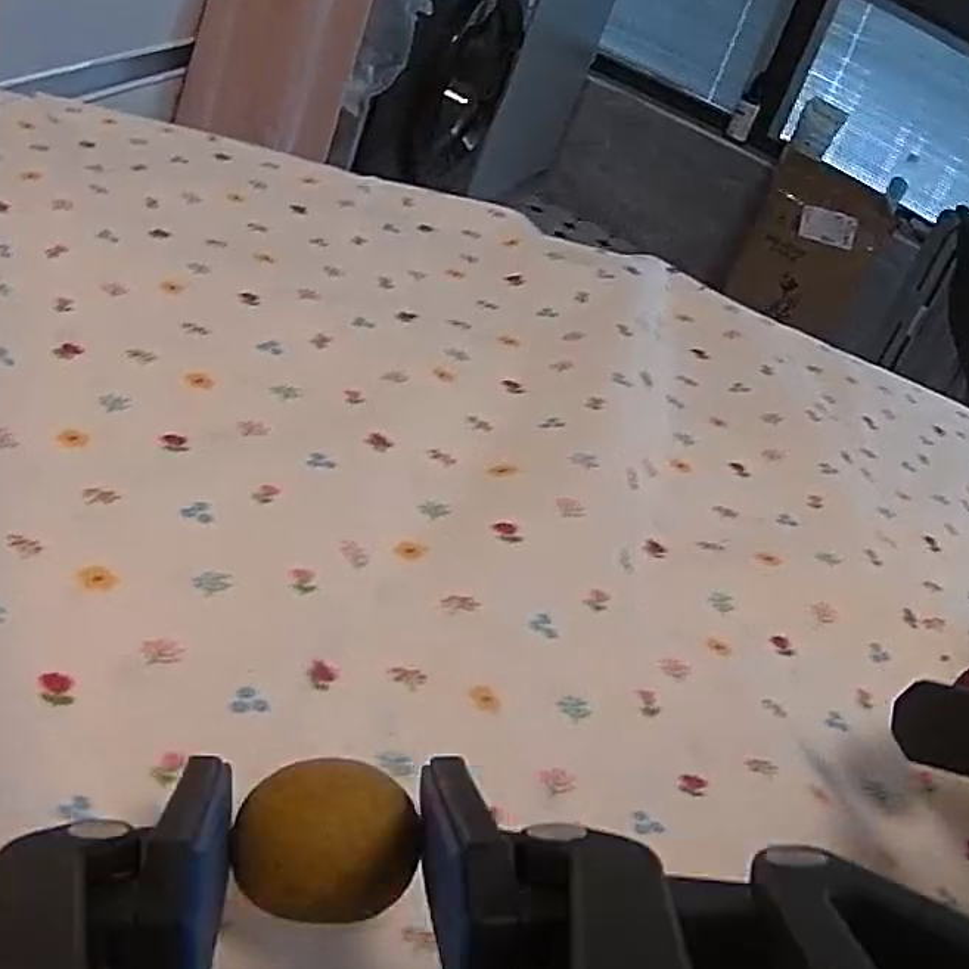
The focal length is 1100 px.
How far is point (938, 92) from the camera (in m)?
2.313
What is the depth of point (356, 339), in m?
0.348
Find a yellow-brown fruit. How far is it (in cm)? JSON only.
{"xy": [325, 841], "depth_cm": 13.1}
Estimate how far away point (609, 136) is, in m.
2.663
